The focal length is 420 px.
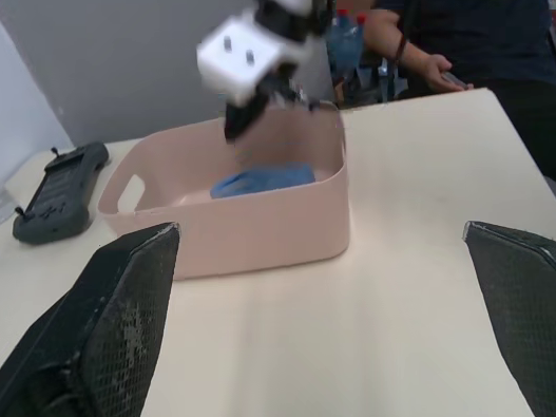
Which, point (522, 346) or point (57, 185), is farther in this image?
point (57, 185)

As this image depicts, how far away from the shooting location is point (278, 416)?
0.295 meters

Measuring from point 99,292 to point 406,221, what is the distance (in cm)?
38.1

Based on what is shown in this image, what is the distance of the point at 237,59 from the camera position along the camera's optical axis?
309 mm

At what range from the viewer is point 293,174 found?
44.3 centimetres

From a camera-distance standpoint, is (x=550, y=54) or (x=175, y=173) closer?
(x=175, y=173)

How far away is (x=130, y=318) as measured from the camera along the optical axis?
0.070 m

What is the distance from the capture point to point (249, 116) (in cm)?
38.2

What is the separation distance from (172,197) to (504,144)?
0.399m

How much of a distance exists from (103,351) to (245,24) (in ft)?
1.018

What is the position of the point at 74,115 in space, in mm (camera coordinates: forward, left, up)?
(840, 410, 187)

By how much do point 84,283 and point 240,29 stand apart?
0.970 ft

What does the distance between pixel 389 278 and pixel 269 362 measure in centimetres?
12.4

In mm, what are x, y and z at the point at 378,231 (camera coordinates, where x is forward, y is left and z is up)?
(412, -97, -22)

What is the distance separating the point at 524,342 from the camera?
0.256ft

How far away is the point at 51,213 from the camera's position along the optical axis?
0.533 m

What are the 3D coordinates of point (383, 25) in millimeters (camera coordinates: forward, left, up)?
(1062, -270, 471)

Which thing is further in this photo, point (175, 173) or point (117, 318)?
point (175, 173)

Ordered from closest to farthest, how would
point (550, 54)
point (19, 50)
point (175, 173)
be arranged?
point (175, 173), point (19, 50), point (550, 54)

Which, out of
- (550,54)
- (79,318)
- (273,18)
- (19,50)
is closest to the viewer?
(79,318)

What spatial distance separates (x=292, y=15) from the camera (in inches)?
12.69

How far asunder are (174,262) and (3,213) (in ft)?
2.118

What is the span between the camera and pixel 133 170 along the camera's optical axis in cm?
47.5
